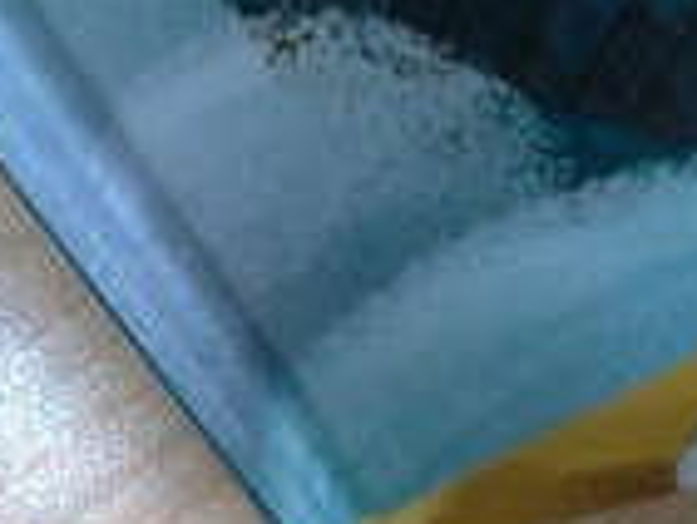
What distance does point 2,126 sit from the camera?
8.2 cm

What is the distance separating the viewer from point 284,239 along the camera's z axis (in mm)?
81

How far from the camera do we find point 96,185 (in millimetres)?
82

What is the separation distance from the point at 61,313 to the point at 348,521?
3.5 cm

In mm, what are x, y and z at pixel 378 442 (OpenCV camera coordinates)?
(2, 14, 84)

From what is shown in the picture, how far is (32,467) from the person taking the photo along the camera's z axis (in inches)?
3.84

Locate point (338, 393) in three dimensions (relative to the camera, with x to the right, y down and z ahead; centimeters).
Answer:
(-0.1, 1.0, 8.4)

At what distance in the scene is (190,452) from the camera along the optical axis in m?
0.100

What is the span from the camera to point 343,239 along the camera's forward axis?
0.079 metres

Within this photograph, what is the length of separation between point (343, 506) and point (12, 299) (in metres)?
0.039

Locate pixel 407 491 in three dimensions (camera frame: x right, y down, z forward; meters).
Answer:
(0.005, 0.018, 0.085)

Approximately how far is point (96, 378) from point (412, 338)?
3.6 centimetres

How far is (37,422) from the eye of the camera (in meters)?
0.099

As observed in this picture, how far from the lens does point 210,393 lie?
0.084 m

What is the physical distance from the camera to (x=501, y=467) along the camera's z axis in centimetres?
8.2
